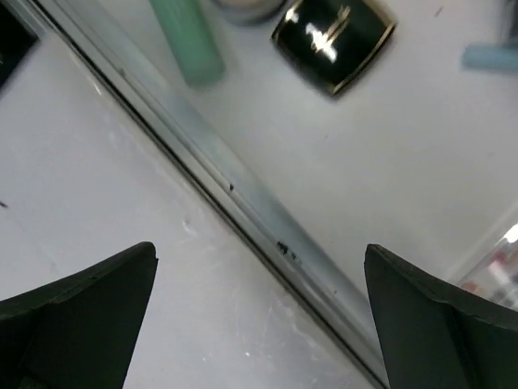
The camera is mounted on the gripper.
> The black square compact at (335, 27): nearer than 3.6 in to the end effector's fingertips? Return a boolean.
False
